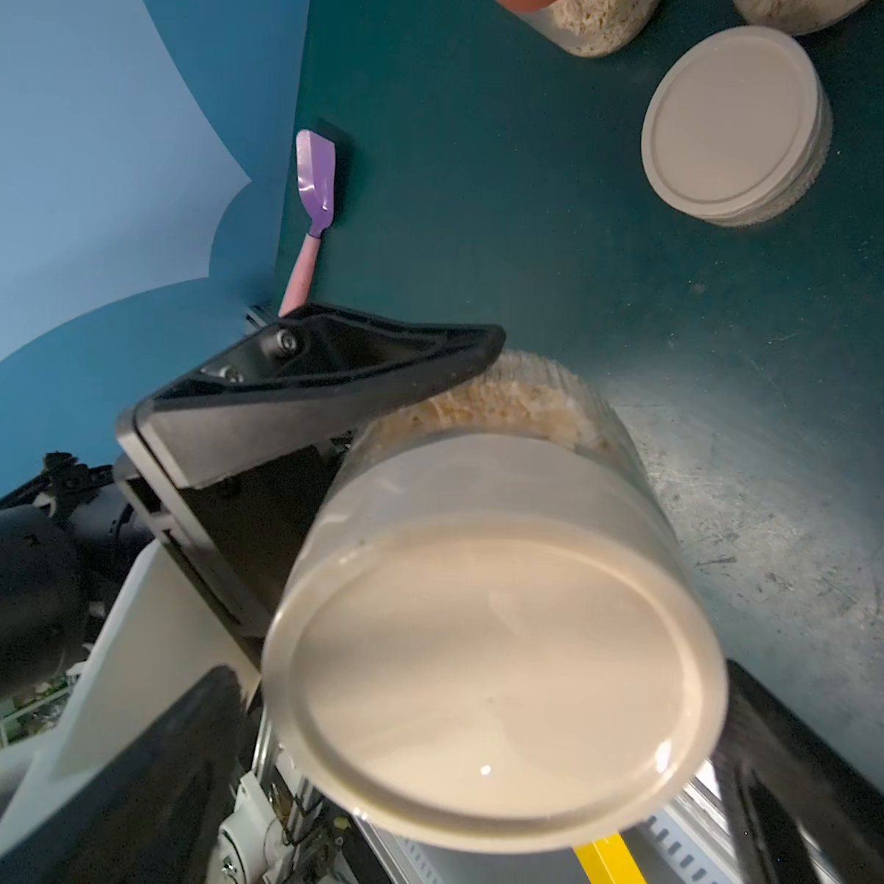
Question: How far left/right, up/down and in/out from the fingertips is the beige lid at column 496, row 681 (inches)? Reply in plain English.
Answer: Your fingertips get to the beige lid at column 496, row 681 if you move the hand 0.2 in to the right, 0.4 in up and 0.2 in back.

